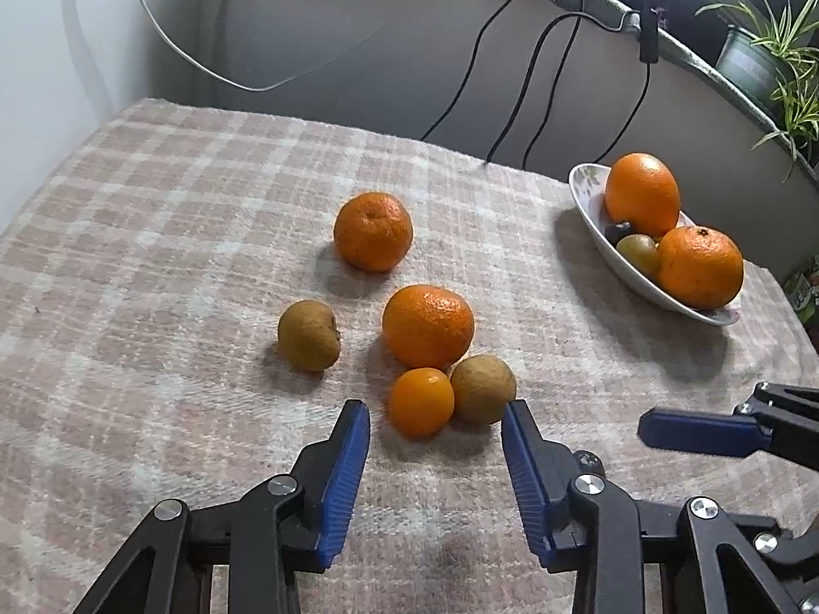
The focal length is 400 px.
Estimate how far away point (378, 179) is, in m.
0.244
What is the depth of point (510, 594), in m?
0.111
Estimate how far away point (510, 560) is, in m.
0.120
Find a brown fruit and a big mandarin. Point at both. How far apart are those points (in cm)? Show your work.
Brown fruit: pixel (483, 389), depth ≈ 14.4 cm
Big mandarin: pixel (428, 325), depth ≈ 15.0 cm
Offset in the image plane ≈ 3.2 cm
Depth offset = 15.0 − 14.4 = 0.6 cm
Distance = √(offset in the image plane² + depth offset²) = √(3.2² + 0.6²) = 3.3 cm
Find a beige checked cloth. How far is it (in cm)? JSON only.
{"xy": [155, 267], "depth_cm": 15.1}
